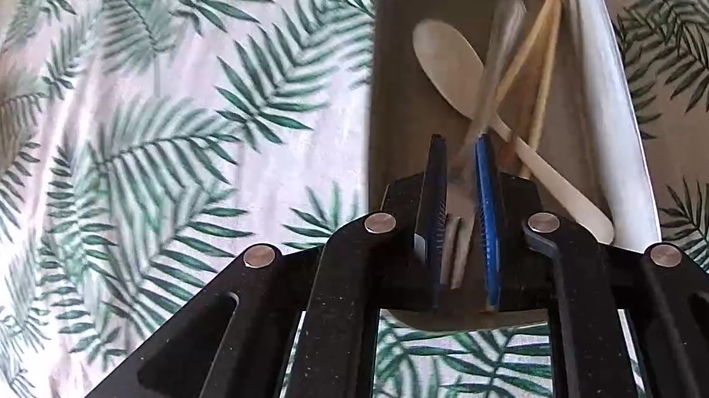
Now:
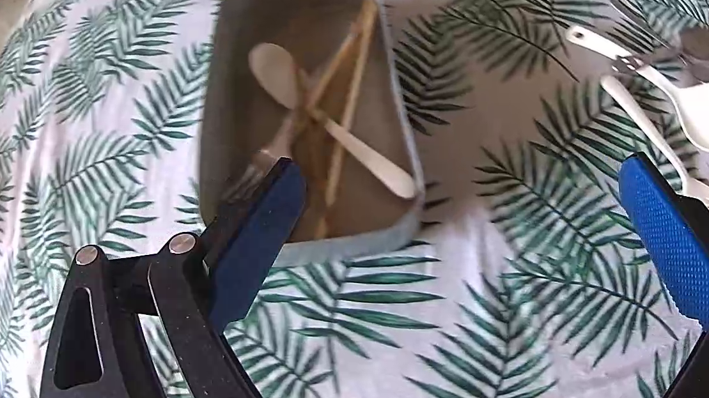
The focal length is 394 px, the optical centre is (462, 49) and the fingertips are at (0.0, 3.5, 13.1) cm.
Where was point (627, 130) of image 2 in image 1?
out of view
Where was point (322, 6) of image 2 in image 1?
out of view
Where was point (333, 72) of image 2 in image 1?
[517, 71]
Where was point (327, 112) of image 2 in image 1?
[507, 123]
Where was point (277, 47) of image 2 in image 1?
[451, 29]
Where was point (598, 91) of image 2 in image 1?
out of view
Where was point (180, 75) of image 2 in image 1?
[291, 36]
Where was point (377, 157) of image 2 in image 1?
[572, 191]
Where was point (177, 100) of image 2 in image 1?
[286, 72]
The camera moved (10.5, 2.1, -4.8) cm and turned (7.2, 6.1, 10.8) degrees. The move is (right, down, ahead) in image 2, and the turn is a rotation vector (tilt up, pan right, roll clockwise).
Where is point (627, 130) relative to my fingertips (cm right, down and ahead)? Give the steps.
Same point in image 1: out of view, so can't triangulate
Estimated depth ≈ 27.2 cm
Right of the camera ≈ 12.3 cm
Down from the camera ≈ 6.1 cm
From the fingertips = (right, down, depth) − fingertips = (12.3, 6.1, 27.2) − (0.0, 3.5, 13.1) = (12.3, 2.6, 14.1) cm
Would the fingertips close on that exact spot? no
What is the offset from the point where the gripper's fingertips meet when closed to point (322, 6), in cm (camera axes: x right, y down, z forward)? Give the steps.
Same point in image 1: out of view, so can't triangulate
Estimated depth ≈ 31.0 cm
Right of the camera ≈ -11.6 cm
Down from the camera ≈ -3.6 cm
From the fingertips = (right, down, depth) − fingertips = (-11.6, -3.6, 31.0) − (0.0, 3.5, 13.1) = (-11.6, -7.1, 17.9) cm
Would the fingertips close on that exact spot? no
